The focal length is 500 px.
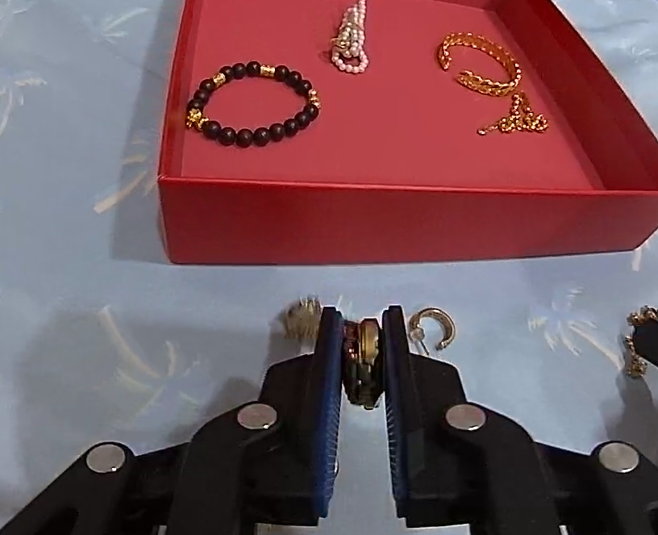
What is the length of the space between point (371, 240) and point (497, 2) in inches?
11.06

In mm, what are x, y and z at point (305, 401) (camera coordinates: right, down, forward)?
(-5, 25, 89)

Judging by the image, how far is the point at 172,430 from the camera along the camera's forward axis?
15.2cm

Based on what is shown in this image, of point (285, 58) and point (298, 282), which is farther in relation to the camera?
point (285, 58)

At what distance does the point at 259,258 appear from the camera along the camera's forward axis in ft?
0.61

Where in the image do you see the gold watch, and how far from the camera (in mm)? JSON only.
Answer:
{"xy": [363, 368], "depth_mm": 120}

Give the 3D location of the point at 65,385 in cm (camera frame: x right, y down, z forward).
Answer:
(-9.0, 4.3, 15.0)

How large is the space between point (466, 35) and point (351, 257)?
208 mm

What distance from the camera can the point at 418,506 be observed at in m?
0.07

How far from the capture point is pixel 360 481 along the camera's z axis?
0.15m

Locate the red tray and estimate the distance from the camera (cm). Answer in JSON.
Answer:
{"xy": [418, 225], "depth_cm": 18.2}

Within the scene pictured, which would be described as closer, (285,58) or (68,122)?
(68,122)

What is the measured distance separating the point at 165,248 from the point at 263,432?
0.13m

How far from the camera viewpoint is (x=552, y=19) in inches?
11.22

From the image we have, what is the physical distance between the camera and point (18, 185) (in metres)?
0.19

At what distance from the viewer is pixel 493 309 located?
0.663ft

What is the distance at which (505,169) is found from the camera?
0.25 m

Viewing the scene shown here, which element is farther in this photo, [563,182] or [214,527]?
[563,182]

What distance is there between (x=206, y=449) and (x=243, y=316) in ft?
0.35
